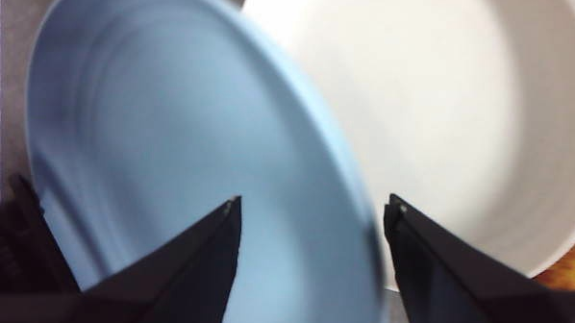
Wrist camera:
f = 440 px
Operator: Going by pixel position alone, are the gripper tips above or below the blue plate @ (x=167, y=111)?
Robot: below
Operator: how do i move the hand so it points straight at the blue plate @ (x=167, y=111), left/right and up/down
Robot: 6.5 centimeters left and 0.9 centimeters up
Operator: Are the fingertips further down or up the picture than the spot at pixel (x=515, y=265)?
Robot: up
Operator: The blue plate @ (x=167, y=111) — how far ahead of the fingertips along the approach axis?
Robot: 6.7 centimeters
